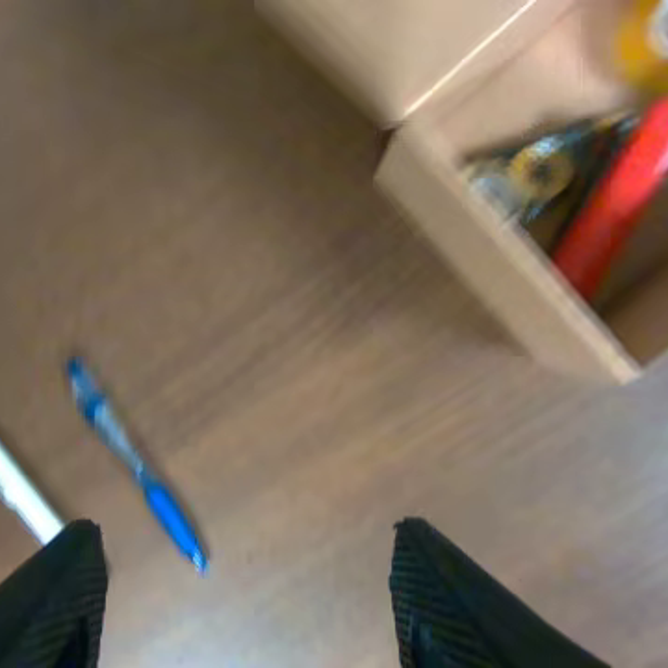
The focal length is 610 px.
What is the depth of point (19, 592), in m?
0.069
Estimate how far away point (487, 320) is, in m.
0.326
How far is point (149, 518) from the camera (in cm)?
35.2
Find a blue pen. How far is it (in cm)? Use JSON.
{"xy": [88, 392], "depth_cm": 34.7}
